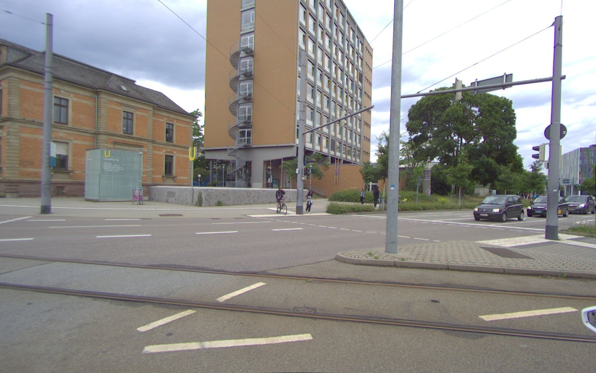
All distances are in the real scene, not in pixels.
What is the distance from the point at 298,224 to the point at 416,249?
23.0ft

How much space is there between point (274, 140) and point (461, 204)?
26827 millimetres

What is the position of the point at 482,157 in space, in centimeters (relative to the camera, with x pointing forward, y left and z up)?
(4571, -2728, 453)

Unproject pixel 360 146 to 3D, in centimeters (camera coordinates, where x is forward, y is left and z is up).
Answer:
(7617, -1504, 1011)

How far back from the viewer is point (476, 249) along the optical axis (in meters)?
7.39

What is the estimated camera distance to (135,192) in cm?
2336

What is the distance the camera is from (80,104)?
31006mm

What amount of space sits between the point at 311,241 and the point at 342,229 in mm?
3378

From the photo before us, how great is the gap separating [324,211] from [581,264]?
52.1ft

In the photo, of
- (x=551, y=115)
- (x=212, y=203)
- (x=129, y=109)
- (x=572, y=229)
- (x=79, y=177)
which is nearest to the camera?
(x=551, y=115)

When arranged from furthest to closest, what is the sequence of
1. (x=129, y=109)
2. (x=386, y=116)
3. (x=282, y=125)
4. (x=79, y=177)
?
(x=282, y=125) → (x=129, y=109) → (x=79, y=177) → (x=386, y=116)

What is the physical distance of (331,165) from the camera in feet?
154

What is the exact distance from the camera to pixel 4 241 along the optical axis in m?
7.16

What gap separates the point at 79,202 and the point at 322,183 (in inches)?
1300

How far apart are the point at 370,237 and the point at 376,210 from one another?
14647 mm

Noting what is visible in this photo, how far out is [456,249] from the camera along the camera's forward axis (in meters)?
7.22

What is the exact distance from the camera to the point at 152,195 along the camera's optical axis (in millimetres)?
27455

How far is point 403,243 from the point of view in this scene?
7834 mm

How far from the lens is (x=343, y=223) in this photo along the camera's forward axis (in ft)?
47.0

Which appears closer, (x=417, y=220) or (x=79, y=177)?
(x=417, y=220)

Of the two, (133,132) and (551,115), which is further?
(133,132)

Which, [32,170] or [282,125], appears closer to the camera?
[32,170]

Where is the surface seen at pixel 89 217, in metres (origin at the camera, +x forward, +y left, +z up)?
(13.54, 9.35, -1.23)
